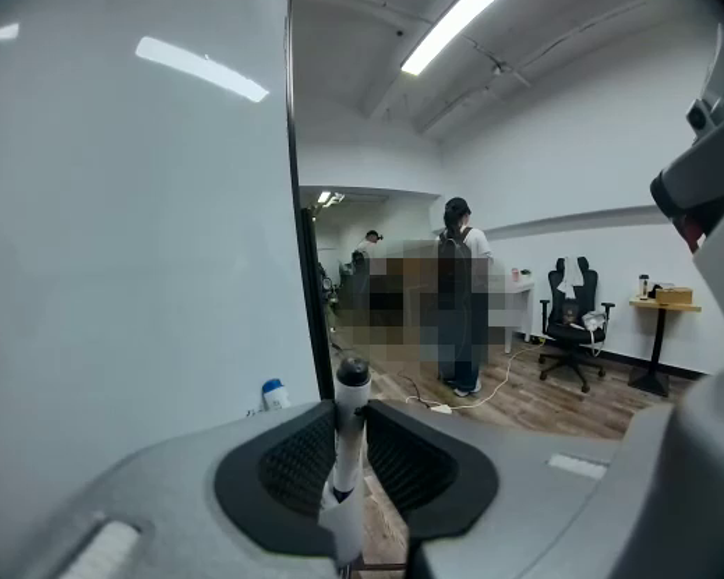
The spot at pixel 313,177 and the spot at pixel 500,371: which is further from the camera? the spot at pixel 313,177
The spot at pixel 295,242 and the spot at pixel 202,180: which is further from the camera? the spot at pixel 295,242
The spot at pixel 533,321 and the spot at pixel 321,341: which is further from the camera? the spot at pixel 533,321
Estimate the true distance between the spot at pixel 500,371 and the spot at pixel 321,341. 2224 mm
